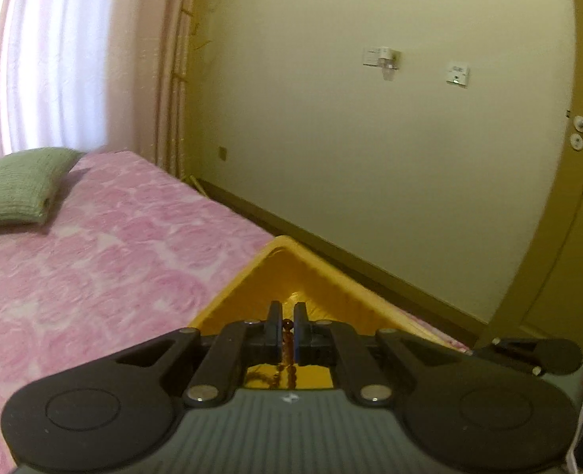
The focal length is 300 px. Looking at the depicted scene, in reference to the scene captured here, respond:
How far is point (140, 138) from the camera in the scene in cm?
165.6

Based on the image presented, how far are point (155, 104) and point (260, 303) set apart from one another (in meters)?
1.77

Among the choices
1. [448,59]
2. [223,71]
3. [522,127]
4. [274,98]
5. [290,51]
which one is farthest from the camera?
[223,71]

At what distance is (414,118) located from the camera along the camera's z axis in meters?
1.08

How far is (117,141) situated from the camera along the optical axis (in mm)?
1543

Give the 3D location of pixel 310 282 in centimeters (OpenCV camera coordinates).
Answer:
(2.0, 4.7, 30.8)

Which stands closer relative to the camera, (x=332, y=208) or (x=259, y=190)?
(x=332, y=208)

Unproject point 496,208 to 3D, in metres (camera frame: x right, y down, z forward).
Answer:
(0.819, -0.113, 0.976)

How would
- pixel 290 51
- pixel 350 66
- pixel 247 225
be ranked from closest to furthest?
pixel 247 225, pixel 350 66, pixel 290 51

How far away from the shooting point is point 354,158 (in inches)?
52.90

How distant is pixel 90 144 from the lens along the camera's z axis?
1417mm

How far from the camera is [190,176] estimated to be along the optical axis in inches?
82.84

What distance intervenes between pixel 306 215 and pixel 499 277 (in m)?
1.06

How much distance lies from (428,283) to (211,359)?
4.610ft

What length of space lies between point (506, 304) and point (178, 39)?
2291 millimetres

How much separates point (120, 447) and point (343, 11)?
152.8 centimetres

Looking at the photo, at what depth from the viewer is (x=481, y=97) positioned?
0.86 meters

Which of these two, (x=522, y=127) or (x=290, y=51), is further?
(x=290, y=51)

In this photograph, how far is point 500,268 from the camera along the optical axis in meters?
1.02

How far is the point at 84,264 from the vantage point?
464mm

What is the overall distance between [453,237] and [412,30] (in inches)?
35.50

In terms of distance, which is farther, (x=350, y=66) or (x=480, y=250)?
(x=350, y=66)

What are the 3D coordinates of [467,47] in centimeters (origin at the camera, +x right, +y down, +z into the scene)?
(68.2, -72.9, 81.3)
